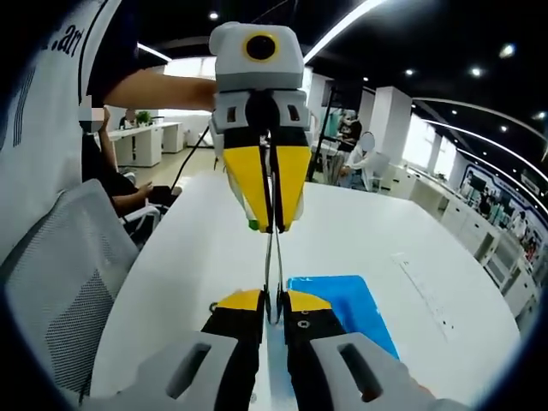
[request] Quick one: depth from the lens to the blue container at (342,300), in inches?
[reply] About 10 in
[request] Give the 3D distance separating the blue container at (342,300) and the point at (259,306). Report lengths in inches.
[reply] About 9 in
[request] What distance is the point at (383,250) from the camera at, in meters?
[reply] About 0.41 m
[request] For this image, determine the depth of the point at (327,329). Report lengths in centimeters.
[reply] About 7 cm
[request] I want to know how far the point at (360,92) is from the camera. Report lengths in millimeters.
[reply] About 1334 mm
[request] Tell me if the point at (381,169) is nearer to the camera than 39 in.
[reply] No
